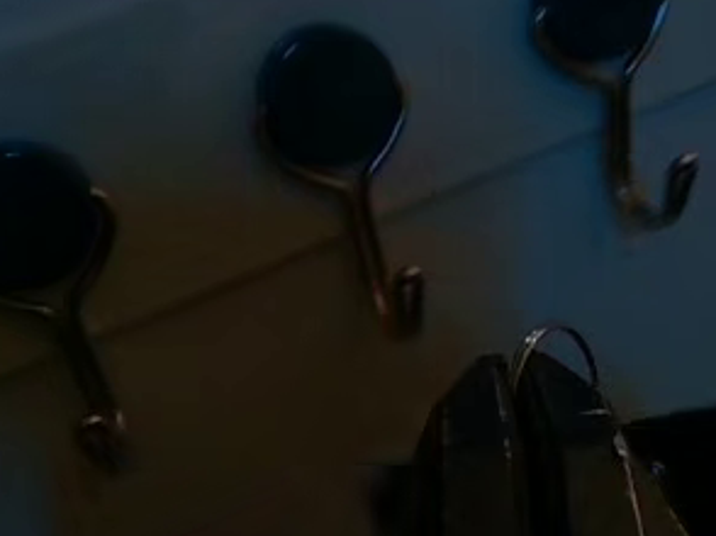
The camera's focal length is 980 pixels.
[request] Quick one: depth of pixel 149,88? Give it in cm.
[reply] It's roughly 11.7 cm from the lens.
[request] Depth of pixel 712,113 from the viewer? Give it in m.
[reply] Maybe 0.136 m.
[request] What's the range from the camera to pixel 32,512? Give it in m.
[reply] Close to 0.121 m.
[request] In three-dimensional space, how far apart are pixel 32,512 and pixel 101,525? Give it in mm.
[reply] That's roughly 8 mm.
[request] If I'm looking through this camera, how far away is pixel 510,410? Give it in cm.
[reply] 9.5 cm or so.
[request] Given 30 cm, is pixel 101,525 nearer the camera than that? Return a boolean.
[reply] true
